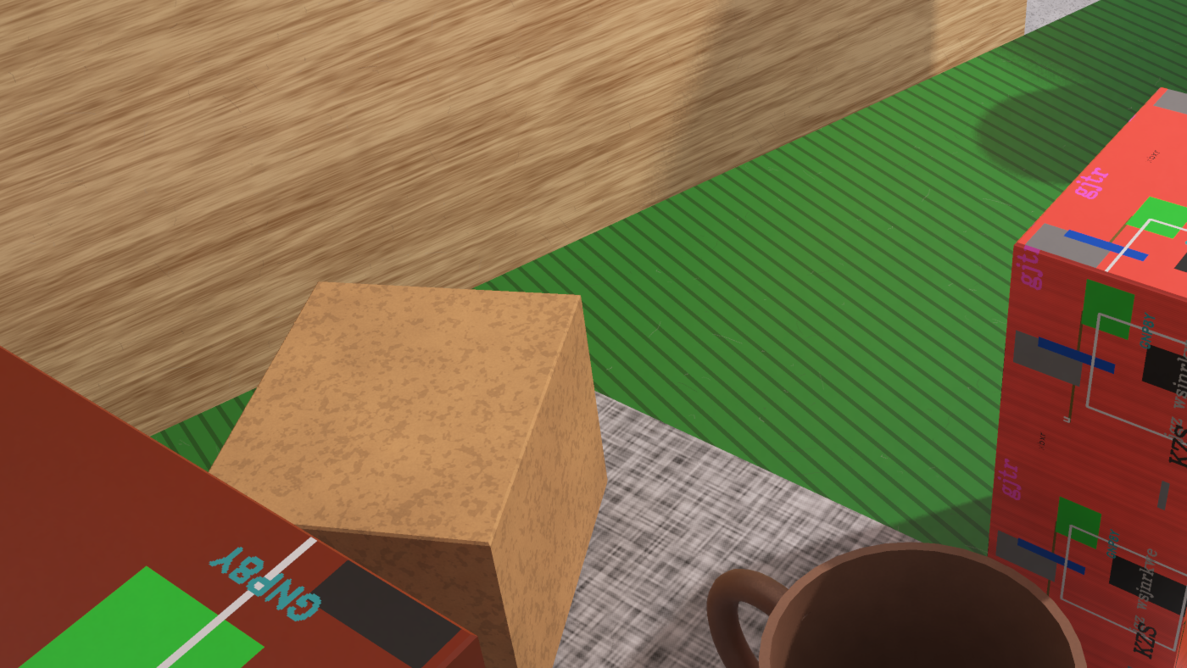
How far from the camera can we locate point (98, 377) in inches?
34.89

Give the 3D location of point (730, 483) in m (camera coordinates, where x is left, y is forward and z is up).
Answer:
(-0.054, 0.587, -0.059)

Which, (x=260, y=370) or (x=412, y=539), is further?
(x=260, y=370)

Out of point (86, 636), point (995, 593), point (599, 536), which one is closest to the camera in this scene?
point (86, 636)

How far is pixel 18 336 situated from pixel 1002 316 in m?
0.538

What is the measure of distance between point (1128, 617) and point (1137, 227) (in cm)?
13.2

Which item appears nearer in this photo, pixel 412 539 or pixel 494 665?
pixel 412 539

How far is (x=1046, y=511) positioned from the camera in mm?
470

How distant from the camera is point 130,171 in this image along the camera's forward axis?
32.72 inches

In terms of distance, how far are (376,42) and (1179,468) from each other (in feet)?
1.889

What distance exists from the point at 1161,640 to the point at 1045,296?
12.7 centimetres

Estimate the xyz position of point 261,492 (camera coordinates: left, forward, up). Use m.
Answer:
(0.105, 0.473, -0.050)

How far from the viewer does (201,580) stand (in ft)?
0.909

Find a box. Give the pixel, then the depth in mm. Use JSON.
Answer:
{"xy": [437, 450], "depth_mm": 479}

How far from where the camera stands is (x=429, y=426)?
489 millimetres

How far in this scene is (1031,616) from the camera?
1.394 feet

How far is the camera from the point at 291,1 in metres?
0.832

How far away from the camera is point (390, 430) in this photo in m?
0.489
